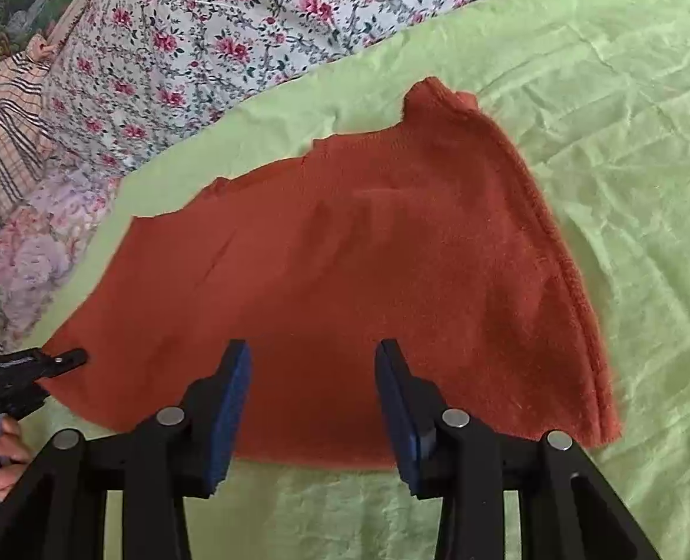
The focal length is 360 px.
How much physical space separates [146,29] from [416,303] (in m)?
0.61

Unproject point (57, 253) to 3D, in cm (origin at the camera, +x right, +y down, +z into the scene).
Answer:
(-61.8, -4.8, 60.6)

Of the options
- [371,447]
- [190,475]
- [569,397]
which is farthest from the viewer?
[371,447]

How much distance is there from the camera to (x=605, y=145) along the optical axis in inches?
6.95

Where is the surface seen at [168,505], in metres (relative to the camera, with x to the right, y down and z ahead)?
(-0.031, 0.042, 0.051)

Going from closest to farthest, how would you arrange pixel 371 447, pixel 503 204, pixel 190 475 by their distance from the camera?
pixel 190 475
pixel 371 447
pixel 503 204

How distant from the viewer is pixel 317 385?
17.1 cm

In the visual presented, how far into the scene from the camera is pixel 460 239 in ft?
0.58

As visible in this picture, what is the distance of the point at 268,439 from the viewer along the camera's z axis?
16.2 centimetres

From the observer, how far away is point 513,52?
0.29 m

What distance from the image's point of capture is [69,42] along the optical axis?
1.590 ft

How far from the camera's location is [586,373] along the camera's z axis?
108 mm

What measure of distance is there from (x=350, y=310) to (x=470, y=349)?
67 millimetres

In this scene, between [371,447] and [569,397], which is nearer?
[569,397]

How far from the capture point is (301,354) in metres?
0.18

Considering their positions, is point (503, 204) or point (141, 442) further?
point (503, 204)

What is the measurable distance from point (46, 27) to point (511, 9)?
1.17 m

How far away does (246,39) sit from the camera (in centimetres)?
45.1

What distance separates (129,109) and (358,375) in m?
0.68

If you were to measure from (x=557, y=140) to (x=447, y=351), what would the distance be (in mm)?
171

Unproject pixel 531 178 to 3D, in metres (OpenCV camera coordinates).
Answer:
(0.102, -0.053, 0.172)

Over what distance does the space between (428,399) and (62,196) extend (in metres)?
0.88

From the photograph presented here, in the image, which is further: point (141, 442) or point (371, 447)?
point (371, 447)
